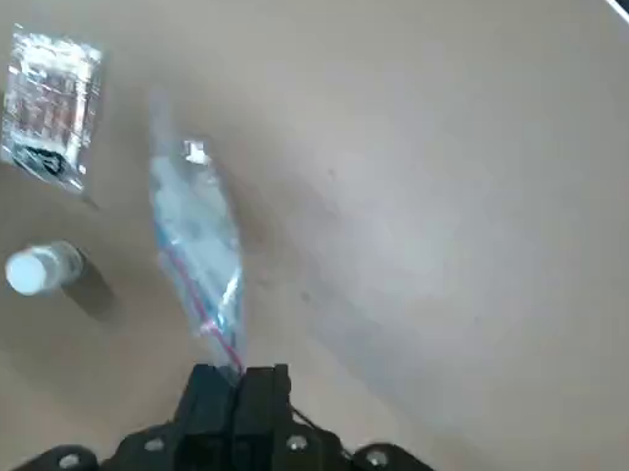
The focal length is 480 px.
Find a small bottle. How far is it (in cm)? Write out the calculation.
Pixel: (42, 268)
Edges: (41, 246), (49, 291)
Apparent size = √((49 - 41)² + (291 - 246)²) = 46 px
True size ≈ 3.4 cm
Depth = focal length · true size / apparent size = 480 · 3.4 / 46 = 35.5 cm
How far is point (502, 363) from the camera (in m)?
0.39
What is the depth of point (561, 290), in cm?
37.6
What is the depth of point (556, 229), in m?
0.37
